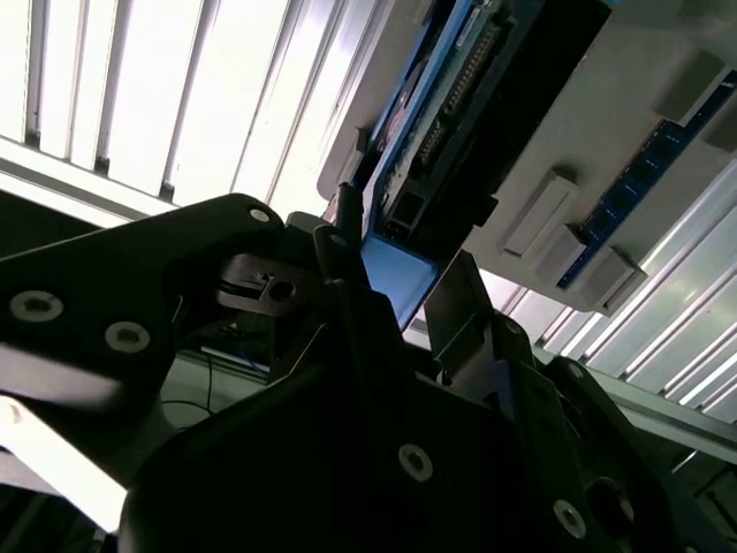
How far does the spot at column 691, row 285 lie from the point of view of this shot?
roughly 305 millimeters
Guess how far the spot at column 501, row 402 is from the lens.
roughly 94 millimeters
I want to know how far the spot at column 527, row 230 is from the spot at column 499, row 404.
roughly 196 millimeters
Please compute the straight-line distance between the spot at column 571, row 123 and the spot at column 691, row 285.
roughly 154 millimeters
